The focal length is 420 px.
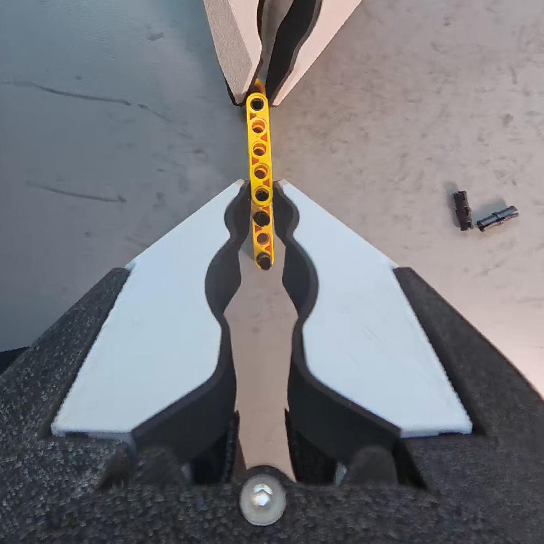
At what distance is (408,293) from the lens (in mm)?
90

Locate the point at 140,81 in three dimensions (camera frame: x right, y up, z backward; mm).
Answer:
(-50, 74, -152)

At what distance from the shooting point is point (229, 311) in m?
0.176

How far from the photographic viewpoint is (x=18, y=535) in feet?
0.169

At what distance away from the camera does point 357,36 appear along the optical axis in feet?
0.509

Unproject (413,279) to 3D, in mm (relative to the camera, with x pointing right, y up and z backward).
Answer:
(31, -1, -93)

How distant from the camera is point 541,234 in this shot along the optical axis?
18.0 centimetres

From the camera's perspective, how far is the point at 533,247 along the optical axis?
0.594ft

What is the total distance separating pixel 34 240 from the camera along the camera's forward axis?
16.2 cm

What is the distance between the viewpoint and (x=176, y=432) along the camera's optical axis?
70mm

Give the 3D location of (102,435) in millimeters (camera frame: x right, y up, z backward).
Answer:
(-25, -24, -66)

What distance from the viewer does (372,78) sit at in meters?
0.159
